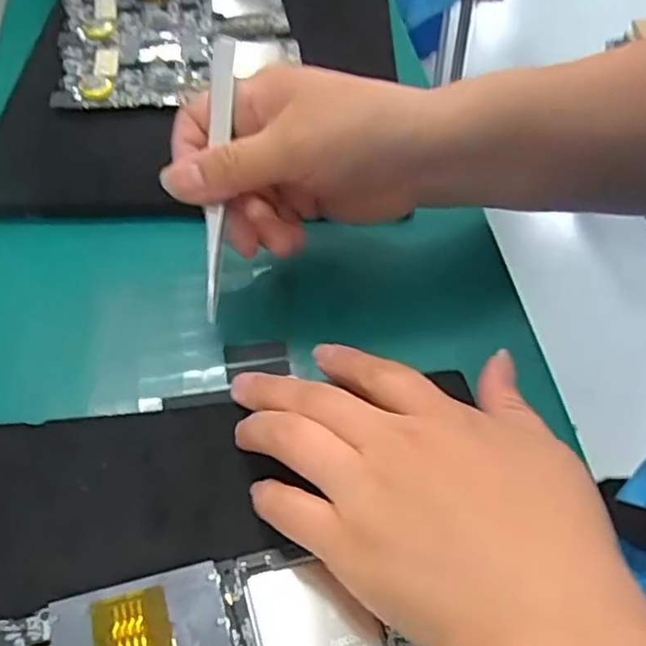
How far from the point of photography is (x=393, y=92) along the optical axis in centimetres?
29.5

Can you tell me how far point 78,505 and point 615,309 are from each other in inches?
43.72

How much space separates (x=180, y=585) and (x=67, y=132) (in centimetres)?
28.9

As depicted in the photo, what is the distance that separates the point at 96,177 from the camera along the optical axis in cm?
38.0

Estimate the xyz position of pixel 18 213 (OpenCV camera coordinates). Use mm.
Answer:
(-167, -59, 365)

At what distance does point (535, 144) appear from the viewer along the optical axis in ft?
1.005

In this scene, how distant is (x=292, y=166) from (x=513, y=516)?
0.547 ft

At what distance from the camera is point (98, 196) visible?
37.2 centimetres

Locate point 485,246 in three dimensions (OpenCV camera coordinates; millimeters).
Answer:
(88, -41, 362)

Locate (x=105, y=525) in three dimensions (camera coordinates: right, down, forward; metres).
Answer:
(-0.082, 0.077, 0.241)

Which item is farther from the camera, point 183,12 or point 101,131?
point 183,12

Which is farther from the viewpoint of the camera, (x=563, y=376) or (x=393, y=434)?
(x=563, y=376)

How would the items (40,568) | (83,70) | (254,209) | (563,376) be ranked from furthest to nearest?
(563,376) → (83,70) → (254,209) → (40,568)

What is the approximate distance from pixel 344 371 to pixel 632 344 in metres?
1.071

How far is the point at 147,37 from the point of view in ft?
1.505

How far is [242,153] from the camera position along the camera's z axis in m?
0.283

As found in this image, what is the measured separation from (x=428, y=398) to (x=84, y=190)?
0.238 meters

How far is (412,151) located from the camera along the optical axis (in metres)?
0.286

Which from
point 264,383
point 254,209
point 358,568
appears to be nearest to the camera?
point 358,568

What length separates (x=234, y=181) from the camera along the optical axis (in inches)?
11.21

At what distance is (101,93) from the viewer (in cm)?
41.4

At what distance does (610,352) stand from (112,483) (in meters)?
1.130

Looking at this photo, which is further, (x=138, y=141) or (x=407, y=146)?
(x=138, y=141)
